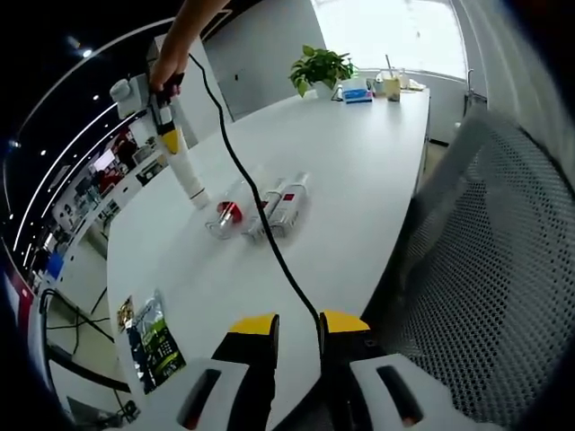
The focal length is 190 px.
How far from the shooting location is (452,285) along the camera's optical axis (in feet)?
0.38

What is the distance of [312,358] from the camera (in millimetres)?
143

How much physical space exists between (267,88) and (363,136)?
2847 millimetres

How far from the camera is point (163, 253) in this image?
12.35 inches

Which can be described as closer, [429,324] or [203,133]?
[429,324]

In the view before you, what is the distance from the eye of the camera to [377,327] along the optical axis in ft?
0.49

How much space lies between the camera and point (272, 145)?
522 mm

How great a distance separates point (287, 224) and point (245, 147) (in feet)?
1.49

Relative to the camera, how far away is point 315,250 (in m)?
0.23

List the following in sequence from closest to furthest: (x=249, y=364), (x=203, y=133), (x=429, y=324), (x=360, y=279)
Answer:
(x=249, y=364) < (x=429, y=324) < (x=360, y=279) < (x=203, y=133)

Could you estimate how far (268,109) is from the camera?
113.8 centimetres

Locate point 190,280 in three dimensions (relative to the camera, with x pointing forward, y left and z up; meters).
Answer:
(0.246, 0.160, -0.081)

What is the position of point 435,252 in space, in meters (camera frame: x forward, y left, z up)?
(0.157, -0.145, -0.027)

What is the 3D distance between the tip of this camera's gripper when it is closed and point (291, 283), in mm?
81

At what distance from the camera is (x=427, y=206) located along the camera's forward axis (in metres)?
0.20

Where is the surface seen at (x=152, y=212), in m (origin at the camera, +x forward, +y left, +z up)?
(0.481, 0.464, 0.046)

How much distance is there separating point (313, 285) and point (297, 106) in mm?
1054

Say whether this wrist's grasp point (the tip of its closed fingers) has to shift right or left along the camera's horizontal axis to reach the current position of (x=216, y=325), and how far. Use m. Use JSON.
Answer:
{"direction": "left", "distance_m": 0.092}

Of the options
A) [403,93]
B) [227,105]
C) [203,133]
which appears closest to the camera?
[403,93]

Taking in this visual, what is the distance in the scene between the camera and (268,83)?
2.32 m

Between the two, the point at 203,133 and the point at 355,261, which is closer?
the point at 355,261

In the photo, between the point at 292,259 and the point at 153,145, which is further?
the point at 153,145

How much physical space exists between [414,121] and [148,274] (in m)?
0.81

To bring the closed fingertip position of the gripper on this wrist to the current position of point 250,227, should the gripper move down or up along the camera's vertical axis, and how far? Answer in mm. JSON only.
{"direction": "up", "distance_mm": 49}

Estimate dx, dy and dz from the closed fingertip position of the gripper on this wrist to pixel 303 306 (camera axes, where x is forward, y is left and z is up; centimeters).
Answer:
(5.9, -1.0, -3.2)

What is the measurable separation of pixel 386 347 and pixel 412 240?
12.9 cm

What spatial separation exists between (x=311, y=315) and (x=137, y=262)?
41.7cm
